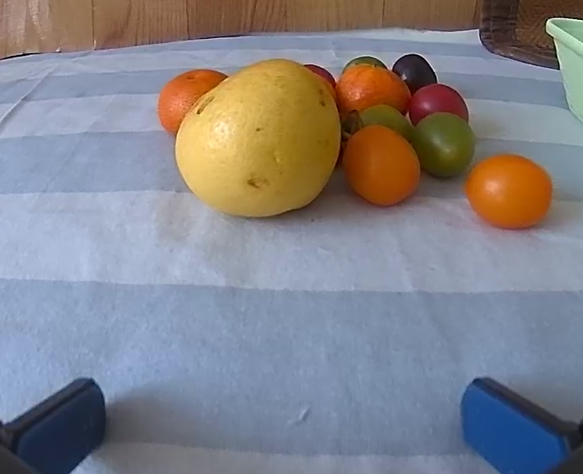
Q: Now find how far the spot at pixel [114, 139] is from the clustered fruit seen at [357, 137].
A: ~13.3 centimeters.
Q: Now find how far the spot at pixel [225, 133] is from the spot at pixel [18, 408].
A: ~11.0 centimeters.
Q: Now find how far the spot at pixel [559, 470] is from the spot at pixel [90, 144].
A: ~26.4 centimeters.
